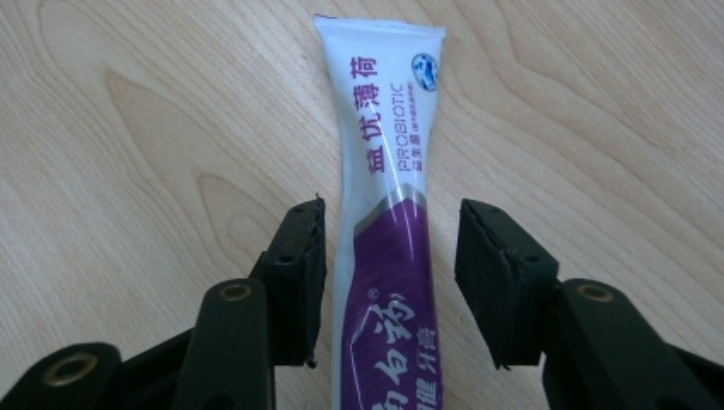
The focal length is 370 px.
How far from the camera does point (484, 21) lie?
0.14m

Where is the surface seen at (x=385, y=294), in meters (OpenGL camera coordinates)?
(0.007, -0.027, -0.110)

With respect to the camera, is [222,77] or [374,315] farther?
[222,77]

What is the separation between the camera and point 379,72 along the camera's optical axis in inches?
4.60

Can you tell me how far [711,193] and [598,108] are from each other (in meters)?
0.05

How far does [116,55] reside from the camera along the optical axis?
0.15 m

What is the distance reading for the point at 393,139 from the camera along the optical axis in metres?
0.11

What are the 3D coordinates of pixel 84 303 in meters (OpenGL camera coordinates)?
(-0.102, -0.036, -0.135)

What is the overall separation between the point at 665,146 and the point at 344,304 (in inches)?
5.18

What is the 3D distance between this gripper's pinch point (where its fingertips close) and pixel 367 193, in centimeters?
1.2

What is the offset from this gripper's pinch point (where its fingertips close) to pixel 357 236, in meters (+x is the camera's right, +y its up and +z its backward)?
(-0.010, -0.004, -0.006)

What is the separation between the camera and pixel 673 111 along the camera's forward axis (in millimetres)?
138

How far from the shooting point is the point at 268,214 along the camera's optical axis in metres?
0.14

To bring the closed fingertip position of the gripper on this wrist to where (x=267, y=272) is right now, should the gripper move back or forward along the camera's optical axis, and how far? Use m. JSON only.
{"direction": "back", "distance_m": 0.041}

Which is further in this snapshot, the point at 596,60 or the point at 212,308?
the point at 596,60

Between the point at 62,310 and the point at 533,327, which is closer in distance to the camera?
the point at 533,327

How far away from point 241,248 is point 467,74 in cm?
10.8

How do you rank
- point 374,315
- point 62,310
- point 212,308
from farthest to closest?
point 62,310 > point 374,315 > point 212,308

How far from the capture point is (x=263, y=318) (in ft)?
0.20

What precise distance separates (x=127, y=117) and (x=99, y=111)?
0.037ft

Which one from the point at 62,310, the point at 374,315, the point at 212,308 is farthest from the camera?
the point at 62,310

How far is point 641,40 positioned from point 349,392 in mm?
167

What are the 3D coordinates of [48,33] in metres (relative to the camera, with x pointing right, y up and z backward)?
(-0.126, 0.069, -0.149)

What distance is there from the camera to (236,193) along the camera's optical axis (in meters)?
0.14

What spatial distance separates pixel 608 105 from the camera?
0.457 ft

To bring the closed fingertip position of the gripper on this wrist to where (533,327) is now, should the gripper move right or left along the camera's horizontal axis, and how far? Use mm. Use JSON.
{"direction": "right", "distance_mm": 24}
